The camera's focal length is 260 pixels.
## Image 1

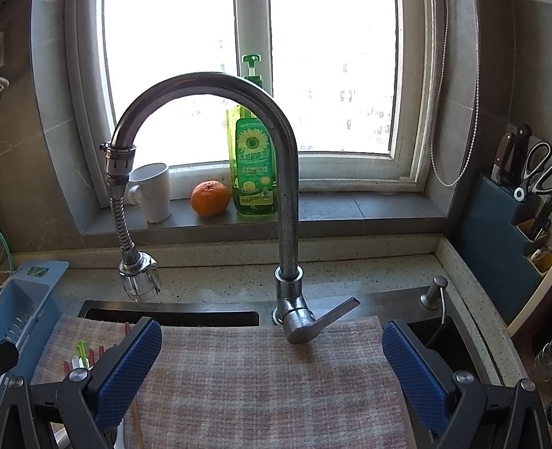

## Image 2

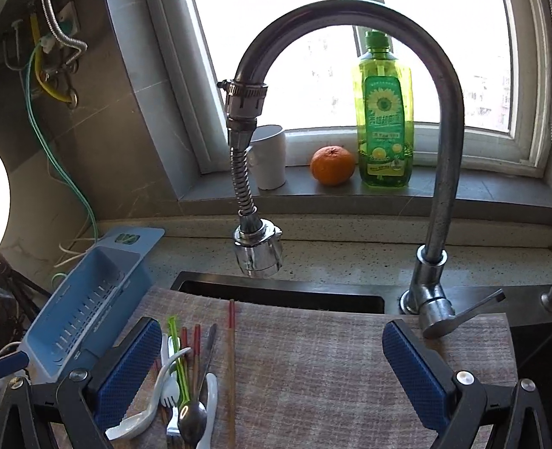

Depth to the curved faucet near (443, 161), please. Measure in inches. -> About 7 inches.
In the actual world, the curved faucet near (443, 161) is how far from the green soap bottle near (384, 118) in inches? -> About 7 inches apart.
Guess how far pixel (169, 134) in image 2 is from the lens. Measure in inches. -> 19 inches.
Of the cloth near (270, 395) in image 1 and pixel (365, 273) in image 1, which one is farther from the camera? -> That would be pixel (365, 273) in image 1.
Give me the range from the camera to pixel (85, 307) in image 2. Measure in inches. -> It's about 16 inches away.
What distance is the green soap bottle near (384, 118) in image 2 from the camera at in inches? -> 13 inches.
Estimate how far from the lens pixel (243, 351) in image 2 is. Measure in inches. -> Roughly 11 inches from the viewpoint.
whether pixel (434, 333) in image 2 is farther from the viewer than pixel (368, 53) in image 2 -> No.
